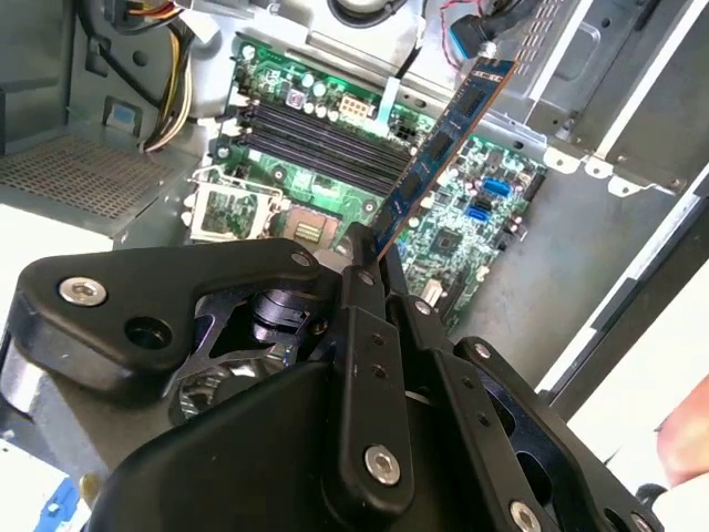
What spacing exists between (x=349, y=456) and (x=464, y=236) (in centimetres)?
31.8

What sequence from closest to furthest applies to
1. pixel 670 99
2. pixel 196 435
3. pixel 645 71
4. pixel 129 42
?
pixel 196 435
pixel 645 71
pixel 670 99
pixel 129 42

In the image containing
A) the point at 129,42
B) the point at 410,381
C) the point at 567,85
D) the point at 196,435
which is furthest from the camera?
the point at 567,85

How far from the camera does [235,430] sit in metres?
0.065

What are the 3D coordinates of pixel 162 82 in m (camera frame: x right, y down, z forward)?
(-0.137, -0.130, 0.310)

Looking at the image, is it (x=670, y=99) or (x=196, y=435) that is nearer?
(x=196, y=435)

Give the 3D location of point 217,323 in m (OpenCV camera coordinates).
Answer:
(-0.030, 0.013, 0.098)

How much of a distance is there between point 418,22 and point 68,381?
12.18 inches

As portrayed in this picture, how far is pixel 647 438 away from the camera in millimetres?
532

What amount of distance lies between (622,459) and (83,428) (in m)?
0.651

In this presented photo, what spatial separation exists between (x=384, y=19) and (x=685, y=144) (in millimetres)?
196

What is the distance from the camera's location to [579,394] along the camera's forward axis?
0.785ft

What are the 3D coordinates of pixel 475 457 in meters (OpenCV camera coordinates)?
(0.020, 0.032, 0.073)

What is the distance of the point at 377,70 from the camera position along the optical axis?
12.43 inches

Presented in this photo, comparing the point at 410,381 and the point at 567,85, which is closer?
the point at 410,381

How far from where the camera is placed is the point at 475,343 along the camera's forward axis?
0.121 metres

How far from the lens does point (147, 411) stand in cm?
6.9

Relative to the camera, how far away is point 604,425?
0.507 meters

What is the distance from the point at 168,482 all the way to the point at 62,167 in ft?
0.823

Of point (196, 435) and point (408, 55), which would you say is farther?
point (408, 55)

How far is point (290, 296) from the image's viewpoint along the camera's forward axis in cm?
11.2

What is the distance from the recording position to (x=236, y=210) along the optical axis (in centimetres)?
34.6

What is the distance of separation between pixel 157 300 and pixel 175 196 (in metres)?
0.237
